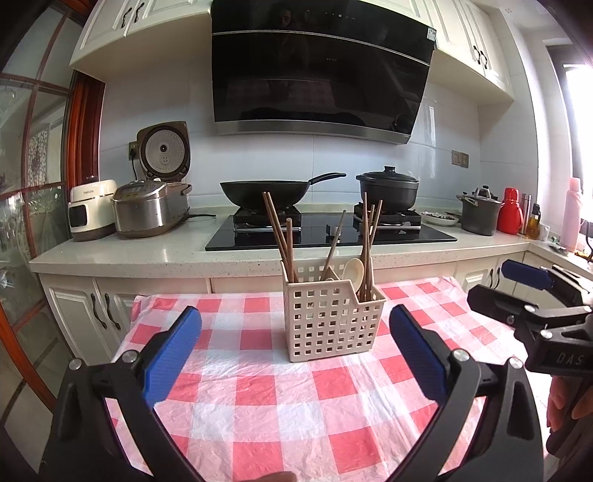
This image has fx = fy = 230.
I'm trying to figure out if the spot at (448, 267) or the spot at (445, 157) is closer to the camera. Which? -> The spot at (448, 267), by the look of it.
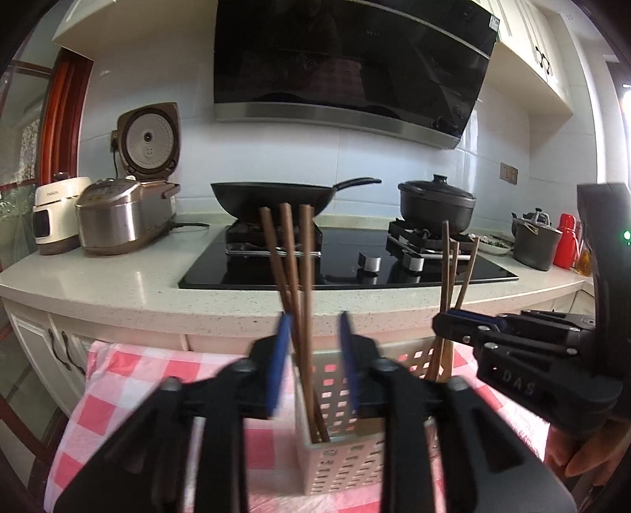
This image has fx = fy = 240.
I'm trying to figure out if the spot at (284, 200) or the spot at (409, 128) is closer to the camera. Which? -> The spot at (284, 200), by the look of it.
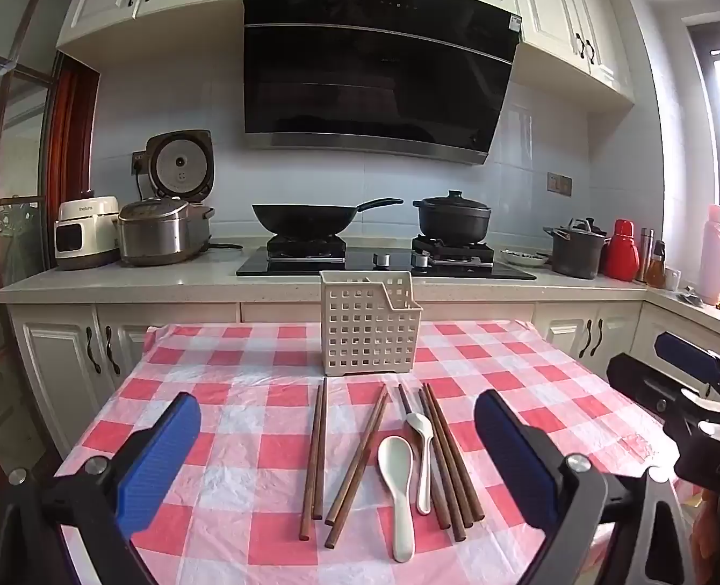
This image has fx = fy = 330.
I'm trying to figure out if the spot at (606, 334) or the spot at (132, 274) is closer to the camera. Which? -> The spot at (132, 274), by the look of it.
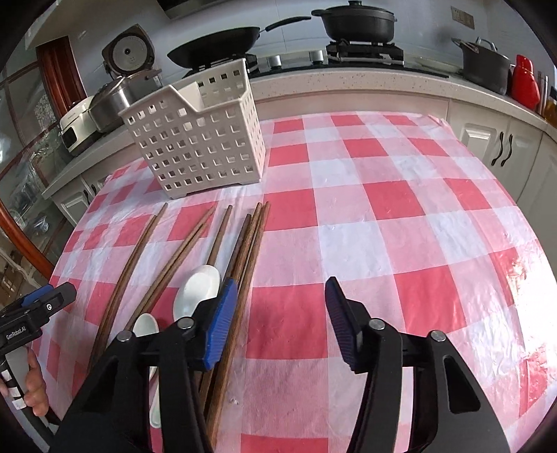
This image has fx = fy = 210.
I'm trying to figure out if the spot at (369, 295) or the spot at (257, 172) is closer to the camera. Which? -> The spot at (369, 295), by the look of it.
